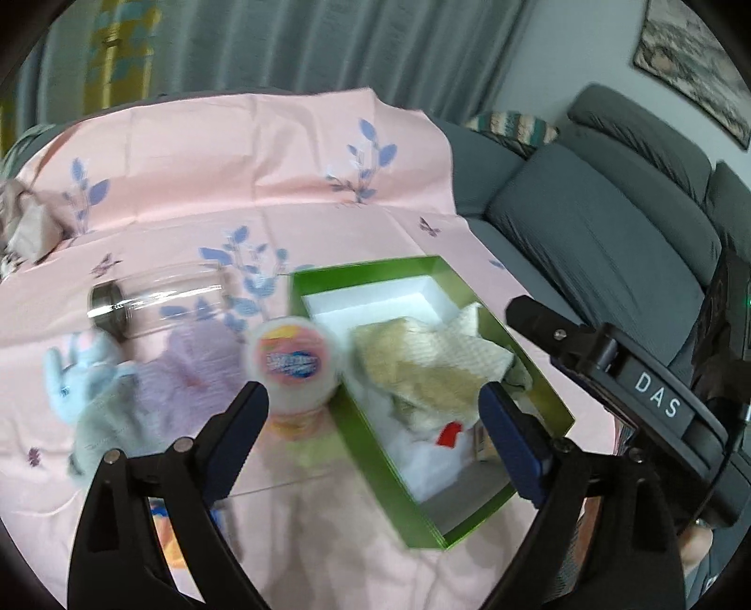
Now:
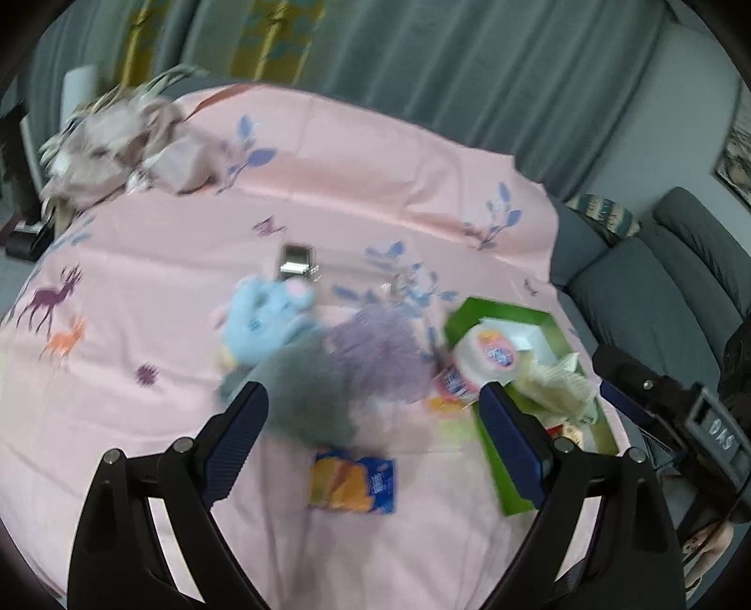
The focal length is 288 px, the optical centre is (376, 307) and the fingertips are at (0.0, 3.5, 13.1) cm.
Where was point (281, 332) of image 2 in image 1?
[81, 391]
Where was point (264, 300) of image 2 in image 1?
[75, 358]
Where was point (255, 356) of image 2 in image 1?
[72, 422]
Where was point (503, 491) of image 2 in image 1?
[395, 521]
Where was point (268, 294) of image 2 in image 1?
[76, 351]
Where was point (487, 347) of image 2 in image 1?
[274, 353]
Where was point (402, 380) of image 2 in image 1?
[217, 407]
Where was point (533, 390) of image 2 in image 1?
[409, 377]
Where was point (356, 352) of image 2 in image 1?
[153, 390]
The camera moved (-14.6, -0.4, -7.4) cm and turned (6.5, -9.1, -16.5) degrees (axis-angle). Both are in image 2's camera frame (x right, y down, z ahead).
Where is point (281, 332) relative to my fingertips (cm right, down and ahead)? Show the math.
Same point in image 1: (81, 391)
Lens distortion: too large to triangulate
Depth by eye ≈ 23.6 cm
Right of the camera ≈ -8.1 cm
Down from the camera ≈ 2.2 cm
From the fingertips = (right, down, depth) − fingertips = (-8.1, 2.2, 23.6) − (0.0, 3.5, 13.1) = (-8.1, -1.3, 10.5) cm
If I closed now, would that point be between the fingertips? no
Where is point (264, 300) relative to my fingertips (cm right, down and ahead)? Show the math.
Same point in image 1: (75, 358)
Lens distortion: too large to triangulate
Depth by eye ≈ 24.9 cm
Right of the camera ≈ -10.3 cm
Down from the camera ≈ -0.6 cm
From the fingertips = (right, down, depth) − fingertips = (-10.3, -0.6, 24.9) − (0.0, 3.5, 13.1) = (-10.3, -4.1, 11.8) cm
If I closed now, would that point be between the fingertips? no
